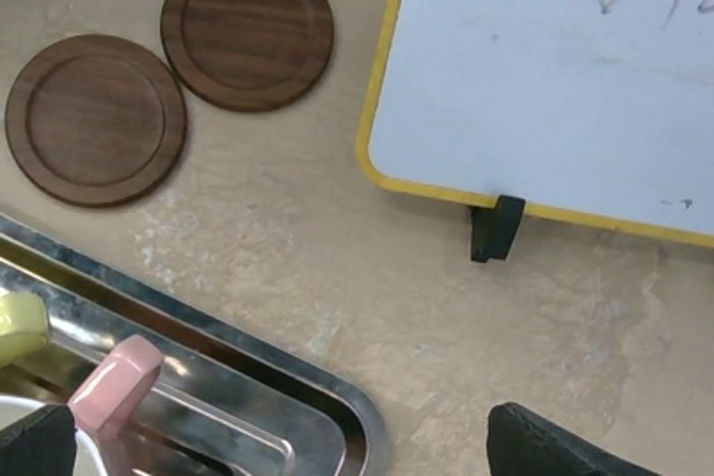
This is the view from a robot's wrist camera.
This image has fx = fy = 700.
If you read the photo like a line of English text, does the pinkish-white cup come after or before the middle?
before
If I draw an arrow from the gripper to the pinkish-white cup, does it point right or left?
left
